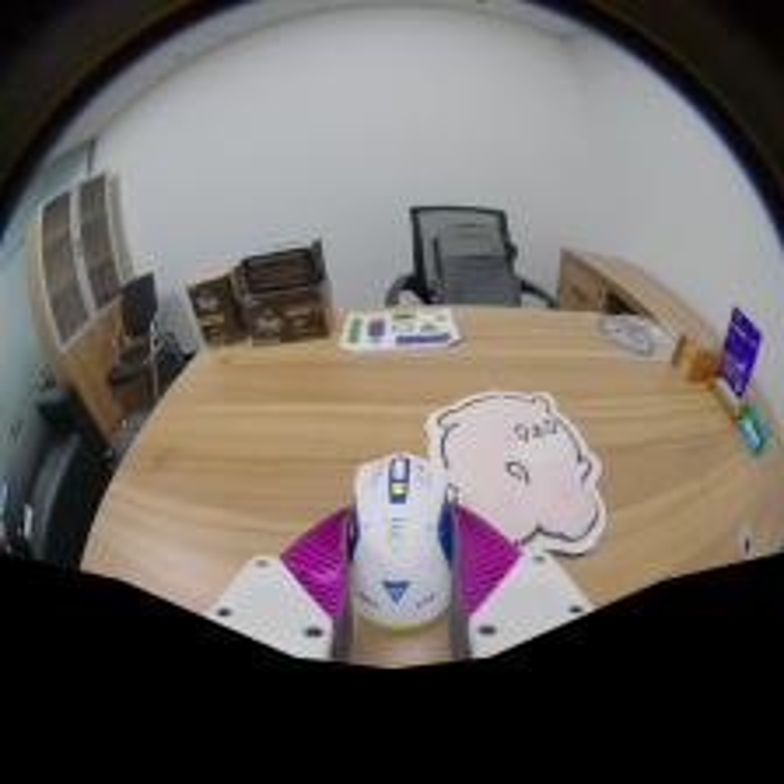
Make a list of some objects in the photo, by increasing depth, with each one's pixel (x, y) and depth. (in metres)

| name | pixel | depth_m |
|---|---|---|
| pink pig mouse pad | [519, 463] | 0.295 |
| brown cardboard box | [215, 295] | 0.484 |
| brown cardboard box | [306, 313] | 0.502 |
| white sticker sheet | [411, 327] | 0.545 |
| wooden cabinet | [589, 281] | 0.985 |
| black office chair | [460, 253] | 1.074 |

